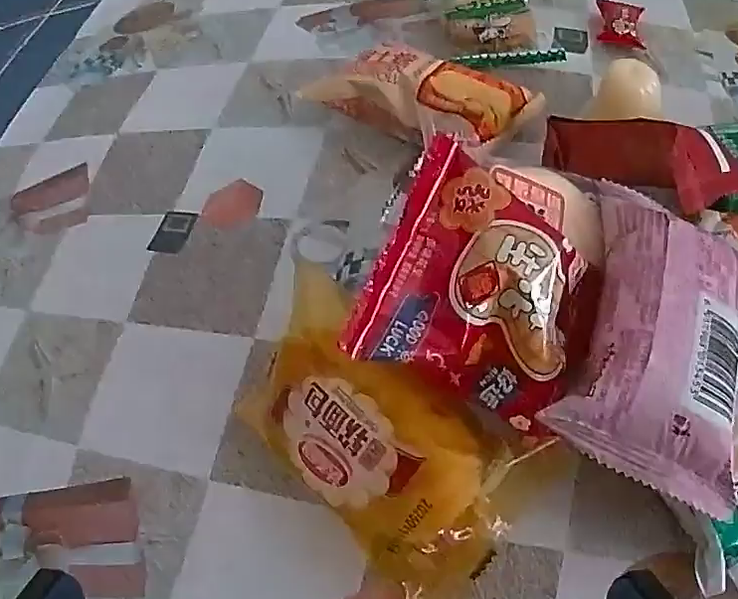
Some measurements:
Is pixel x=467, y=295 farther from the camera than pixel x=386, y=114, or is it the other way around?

pixel x=386, y=114

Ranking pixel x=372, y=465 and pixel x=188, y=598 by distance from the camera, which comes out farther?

pixel x=188, y=598

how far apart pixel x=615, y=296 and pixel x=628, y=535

3.2 inches

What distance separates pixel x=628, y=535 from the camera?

7.3 inches

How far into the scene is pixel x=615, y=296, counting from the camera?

7.0 inches

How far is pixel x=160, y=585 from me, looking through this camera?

7.8 inches

